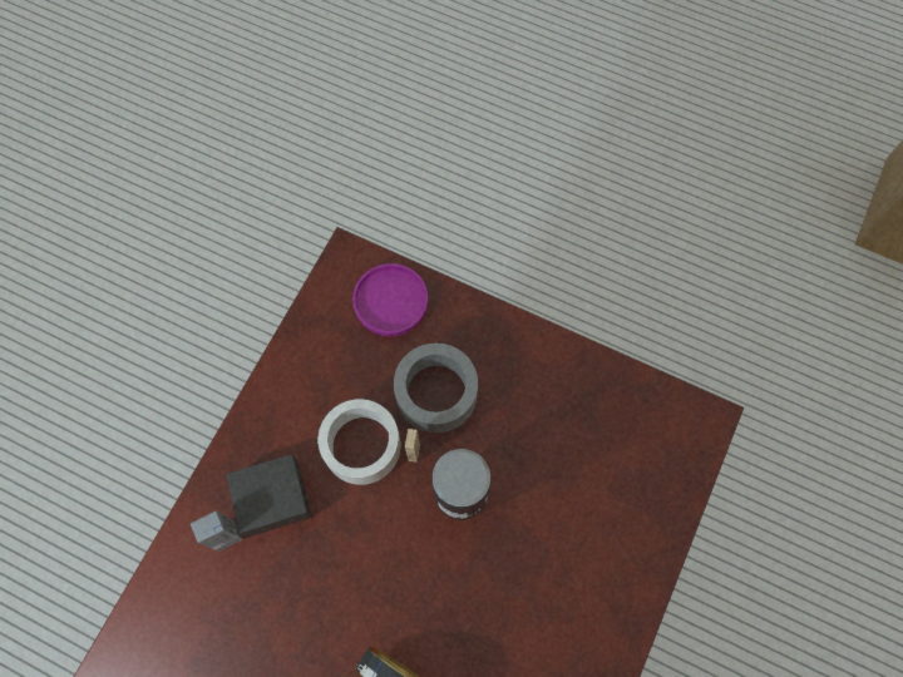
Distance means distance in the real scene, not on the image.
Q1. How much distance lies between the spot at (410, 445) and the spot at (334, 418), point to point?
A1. ~0.11 metres

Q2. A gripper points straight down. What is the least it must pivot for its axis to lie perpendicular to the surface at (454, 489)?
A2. ~0 deg

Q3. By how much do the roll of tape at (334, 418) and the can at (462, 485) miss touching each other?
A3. ~0.06 metres

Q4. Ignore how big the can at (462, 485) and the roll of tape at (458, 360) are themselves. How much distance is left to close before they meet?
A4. ~0.05 metres

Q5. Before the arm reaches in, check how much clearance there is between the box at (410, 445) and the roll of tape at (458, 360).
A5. ~0.02 metres

